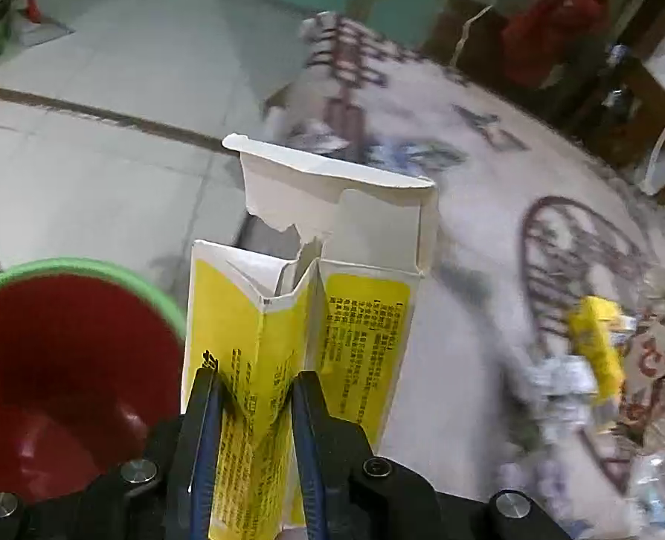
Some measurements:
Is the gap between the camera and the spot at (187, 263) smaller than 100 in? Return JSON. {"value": true}
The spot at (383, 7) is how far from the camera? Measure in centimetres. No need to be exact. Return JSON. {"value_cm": 107}
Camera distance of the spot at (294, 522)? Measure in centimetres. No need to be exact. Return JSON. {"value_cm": 15}
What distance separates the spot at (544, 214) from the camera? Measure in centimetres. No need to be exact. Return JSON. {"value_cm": 53}
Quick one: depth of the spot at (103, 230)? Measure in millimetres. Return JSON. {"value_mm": 1084}
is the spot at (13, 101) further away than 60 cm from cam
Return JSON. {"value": true}
